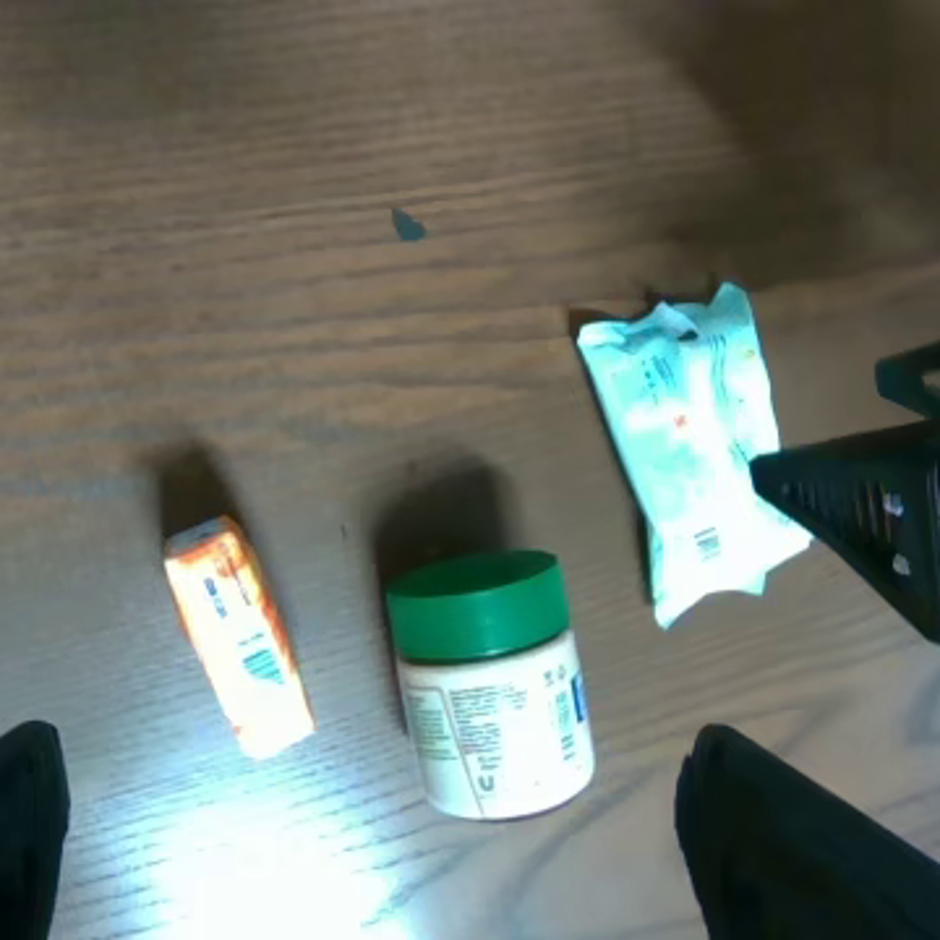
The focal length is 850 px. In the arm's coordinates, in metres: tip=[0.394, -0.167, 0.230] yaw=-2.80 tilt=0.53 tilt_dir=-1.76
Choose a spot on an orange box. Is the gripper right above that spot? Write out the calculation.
Orange box: at (231, 614)
Spot straight below the gripper: (198, 571)
Error right in the image ≈ 0.011 m
Error up in the image ≈ -0.014 m
Image right, in the arm's axes = (cos(yaw), sin(yaw)) = (cos(-2.80), sin(-2.80)) = (-0.942, -0.335)
Image up, in the arm's axes = (-sin(yaw), cos(yaw)) = (0.335, -0.942)
Move = error right * image right + error up * image up = 0.011 * (-0.942, -0.335) + (-0.014) * (0.335, -0.942) = (-0.015, 0.010) m
Target = tip + move = (0.394, -0.167) + (-0.015, 0.010) = (0.379, -0.157) m
Length of the move = sqrt((-0.015)^2 + 0.010^2) = 0.018 m
Lined up (within 0.02 m)? 0.018 < 0.02, so yes
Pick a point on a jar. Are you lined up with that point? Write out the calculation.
Jar: at (479, 609)
Spot straight below the gripper: (198, 571)
Error right in the image ≈ 0.094 m
Error up in the image ≈ -0.014 m
Image right, in the arm's axes = (cos(yaw), sin(yaw)) = (cos(-2.80), sin(-2.80)) = (-0.942, -0.335)
Image up, in the arm's axes = (-sin(yaw), cos(yaw)) = (0.335, -0.942)
Move = error right * image right + error up * image up = 0.094 * (-0.942, -0.335) + (-0.014) * (0.335, -0.942) = (-0.093, -0.018) m
Target = tip + move = (0.394, -0.167) + (-0.093, -0.018) = (0.301, -0.185) m
Length of the move = sqrt((-0.093)^2 + (-0.018)^2) = 0.095 m
Lined up (within 0.02 m)? 0.095 >= 0.02, so no
